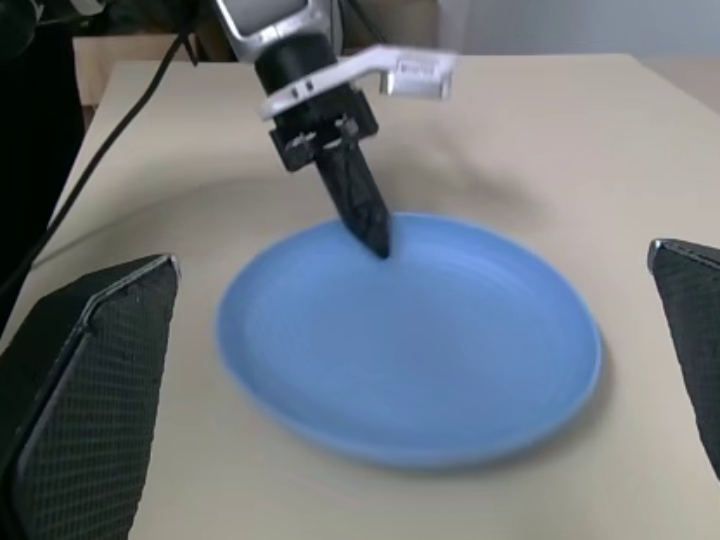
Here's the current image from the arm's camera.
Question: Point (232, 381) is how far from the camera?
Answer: About 33.5 centimeters.

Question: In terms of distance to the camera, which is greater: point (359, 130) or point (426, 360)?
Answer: Point (359, 130).

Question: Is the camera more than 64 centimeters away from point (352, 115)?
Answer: No.

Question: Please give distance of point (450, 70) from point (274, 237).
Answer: About 15.4 centimeters.

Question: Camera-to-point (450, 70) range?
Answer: About 39.0 centimeters.

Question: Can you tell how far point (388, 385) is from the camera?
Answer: About 32.9 centimeters.

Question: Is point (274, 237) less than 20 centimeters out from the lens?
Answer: No.

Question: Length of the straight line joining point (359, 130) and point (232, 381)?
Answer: About 16.5 centimeters.

